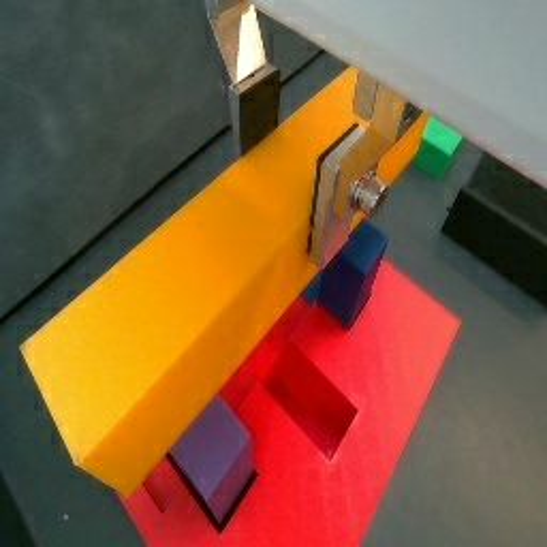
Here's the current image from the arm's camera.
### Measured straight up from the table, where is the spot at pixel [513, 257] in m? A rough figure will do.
~0.02 meters

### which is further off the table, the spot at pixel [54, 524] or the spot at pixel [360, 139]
the spot at pixel [360, 139]

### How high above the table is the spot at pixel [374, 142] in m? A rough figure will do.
~0.21 meters

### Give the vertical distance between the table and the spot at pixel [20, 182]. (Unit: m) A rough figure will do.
~0.06 meters

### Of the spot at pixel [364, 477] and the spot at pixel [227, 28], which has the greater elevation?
the spot at pixel [227, 28]

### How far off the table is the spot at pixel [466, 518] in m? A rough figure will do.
~0.00 meters

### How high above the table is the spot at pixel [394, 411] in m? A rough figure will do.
~0.05 meters

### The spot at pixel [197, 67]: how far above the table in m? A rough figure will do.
~0.06 meters

